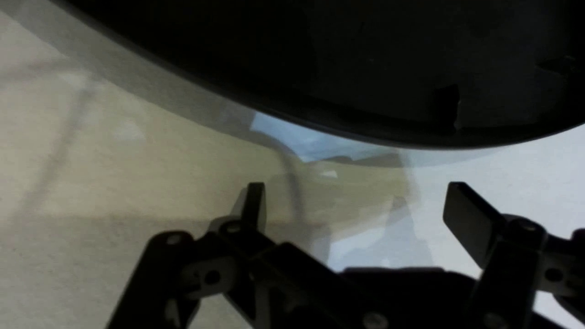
100 mm — is the surface at column 455, row 230 closer than that to the camera?
No.
Find the difference in distance from the camera, the surface at column 46, row 116 versus the surface at column 196, row 306.
35 mm.
What is the distance between the camera and the surface at column 266, row 222?
167 mm.
Which is closer to where the photo was taken from, the surface at column 53, row 28 or the surface at column 2, row 315?
The surface at column 2, row 315.
